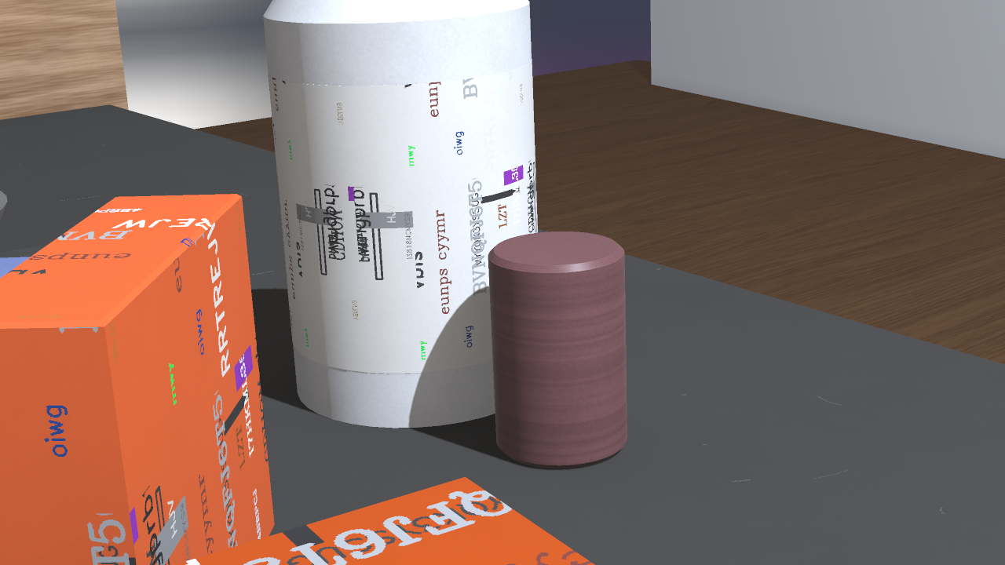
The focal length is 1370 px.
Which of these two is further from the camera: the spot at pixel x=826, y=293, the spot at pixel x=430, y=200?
spot at pixel x=826, y=293
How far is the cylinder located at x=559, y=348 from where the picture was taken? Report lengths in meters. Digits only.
0.31
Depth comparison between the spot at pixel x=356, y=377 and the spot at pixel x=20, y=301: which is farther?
spot at pixel x=356, y=377
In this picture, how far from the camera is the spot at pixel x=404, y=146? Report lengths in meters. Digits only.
0.33
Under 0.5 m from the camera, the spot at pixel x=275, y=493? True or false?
True.
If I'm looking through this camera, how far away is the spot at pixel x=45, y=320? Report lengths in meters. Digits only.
0.20
